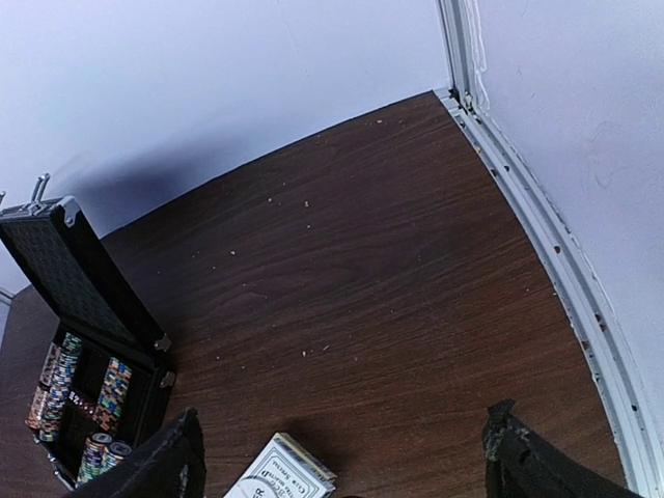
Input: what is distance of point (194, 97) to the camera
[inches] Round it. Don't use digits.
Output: seventeen inches
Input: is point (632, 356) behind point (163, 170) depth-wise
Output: no
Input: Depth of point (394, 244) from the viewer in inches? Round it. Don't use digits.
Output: fourteen inches
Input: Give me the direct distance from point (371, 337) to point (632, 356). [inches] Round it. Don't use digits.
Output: eleven inches
